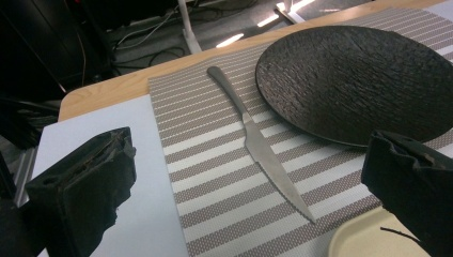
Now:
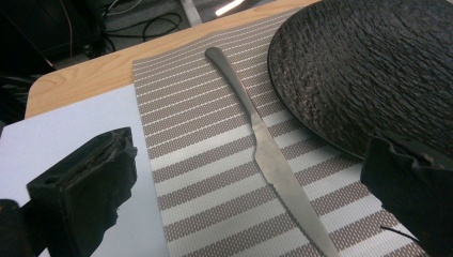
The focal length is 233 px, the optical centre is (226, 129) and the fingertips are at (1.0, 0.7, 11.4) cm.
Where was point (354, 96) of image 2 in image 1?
[321, 99]
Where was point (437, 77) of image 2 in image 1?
[384, 85]
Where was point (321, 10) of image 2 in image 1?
[297, 38]
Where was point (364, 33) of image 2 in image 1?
[331, 55]
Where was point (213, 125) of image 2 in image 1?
[213, 122]
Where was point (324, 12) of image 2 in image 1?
[300, 40]
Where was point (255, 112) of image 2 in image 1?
[245, 112]
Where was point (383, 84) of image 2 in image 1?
[343, 90]
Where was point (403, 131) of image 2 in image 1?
[356, 121]
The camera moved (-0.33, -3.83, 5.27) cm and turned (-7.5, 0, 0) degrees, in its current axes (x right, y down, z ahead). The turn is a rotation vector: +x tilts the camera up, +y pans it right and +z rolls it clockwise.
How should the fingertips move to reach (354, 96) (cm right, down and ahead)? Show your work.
Same point in image 1: (321, 99)
Lens distortion: small
Without the rotation = (321, 99) rotated by (7.5, 0, 0) degrees = (323, 67)
Disparity in x = 323 − 354 = -31 px
Pixels from centre = 323 − 226 = 97 px
Depth = (focal length × move right − pixels from centre × move ahead) / disparity = (233 × (-0.33) − 97 × 5.27) / (-31) = (-76.89 − 511.19) / (-31) = -588.08 / (-31) = 19.0 cm
Right of the camera = (x − centre x) × depth / focal length = (354 − 226) × 19.0 / 233 = 10.4 cm
Down from the camera = (y − centre y) × depth / focal length = (96 − 129) × 19.0 / 233 = -2.7 cm
Offset = (right, down, depth) − fingertips = (10.4, -2.7, 19.0) − (1.0, 0.7, 11.4) = (9.4, -3.4, 7.6) cm
If I closed now, would that point be between the fingertips? no
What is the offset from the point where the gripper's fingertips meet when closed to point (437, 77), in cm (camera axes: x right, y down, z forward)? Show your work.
Same point in image 1: (384, 85)
Lens distortion: small
Without the rotation = (384, 85) rotated by (7.5, 0, 0) degrees = (389, 52)
Disparity in x = 389 − 437 = -48 px
Pixels from centre = 389 − 226 = 163 px
Depth = (focal length × move right − pixels from centre × move ahead) / disparity = (233 × (-0.33) − 163 × 5.27) / (-48) = (-76.89 − 859.01) / (-48) = -935.9 / (-48) = 19.5 cm
Right of the camera ≈ 17.9 cm
Down from the camera ≈ -4.3 cm
Offset = (right, down, depth) − fingertips = (17.9, -4.3, 19.5) − (1.0, 0.7, 11.4) = (16.9, -5.0, 8.1) cm
If I closed now, would that point be between the fingertips? no
